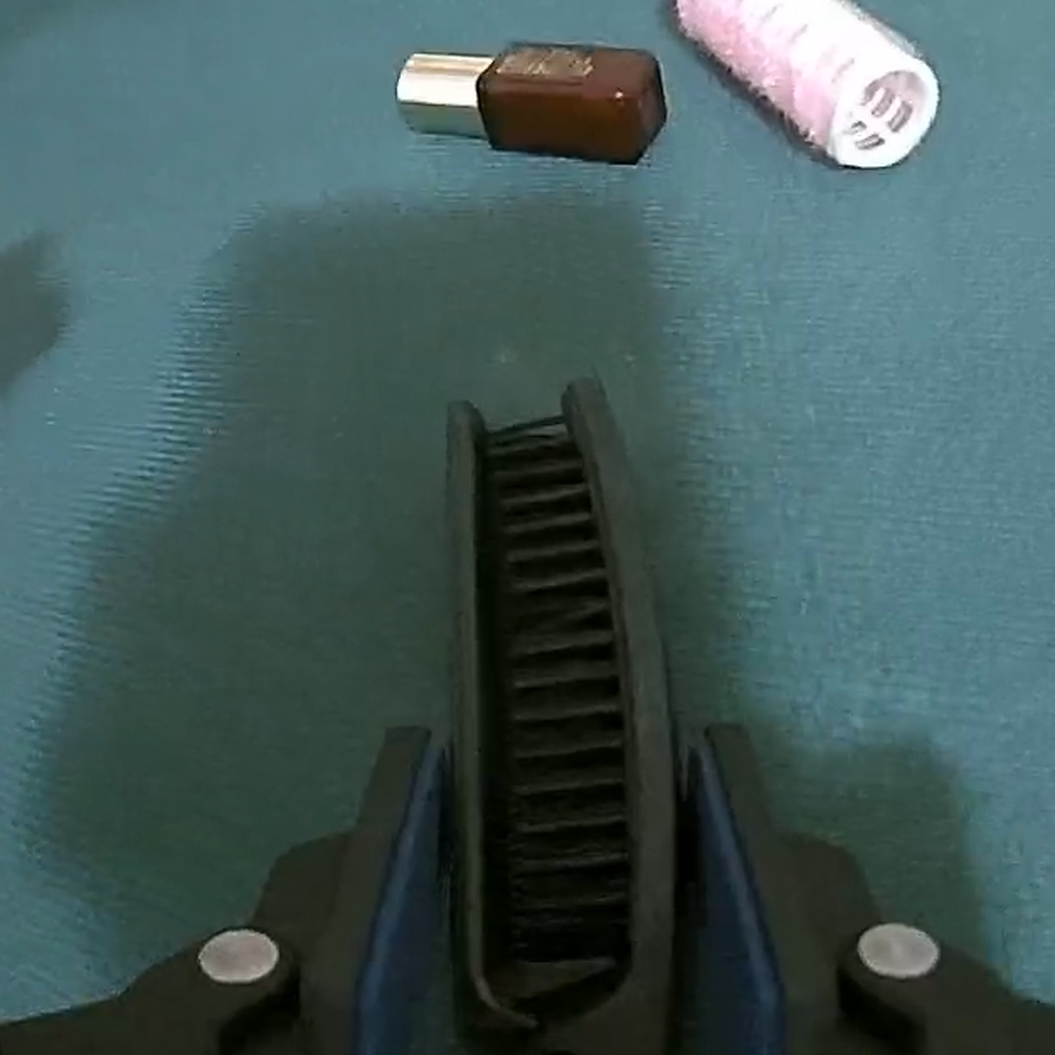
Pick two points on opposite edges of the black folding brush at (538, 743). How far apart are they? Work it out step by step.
True size ≈ 2.6 cm
Endpoints: (449, 744), (676, 743)
Size in pixels = sqrt((676 - 449)^2 + (744 - 743)^2) = 227 px
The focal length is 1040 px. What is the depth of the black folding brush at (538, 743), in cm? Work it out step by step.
Depth = focal length * true size / size in pixels = 1040 * 2.6 / 227 = 11.9 cm
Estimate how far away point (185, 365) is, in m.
0.200
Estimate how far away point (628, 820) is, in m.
0.111
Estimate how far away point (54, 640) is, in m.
0.164
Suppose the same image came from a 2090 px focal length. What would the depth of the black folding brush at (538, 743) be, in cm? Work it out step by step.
Depth = focal length * true size / size in pixels = 2090 * 2.6 / 227 = 23.9 cm
